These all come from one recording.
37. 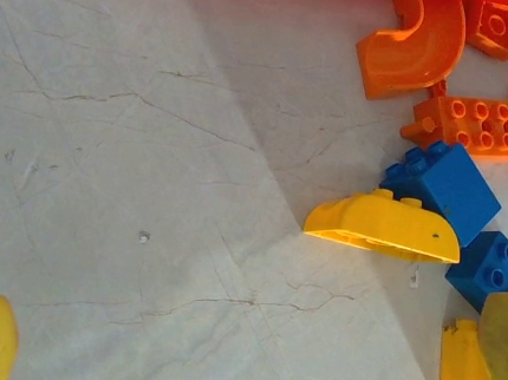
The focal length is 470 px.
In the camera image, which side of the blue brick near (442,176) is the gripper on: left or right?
left
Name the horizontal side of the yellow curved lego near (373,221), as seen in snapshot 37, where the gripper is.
left
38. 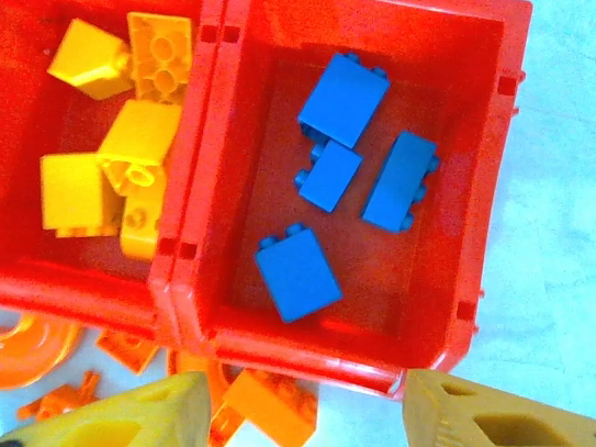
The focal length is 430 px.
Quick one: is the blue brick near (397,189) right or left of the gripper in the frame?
right
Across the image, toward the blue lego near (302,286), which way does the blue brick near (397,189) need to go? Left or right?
left
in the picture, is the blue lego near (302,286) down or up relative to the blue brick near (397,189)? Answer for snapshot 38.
down
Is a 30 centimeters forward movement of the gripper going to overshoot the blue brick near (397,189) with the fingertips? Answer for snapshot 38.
Yes
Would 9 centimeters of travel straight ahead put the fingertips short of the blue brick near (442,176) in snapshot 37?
Yes
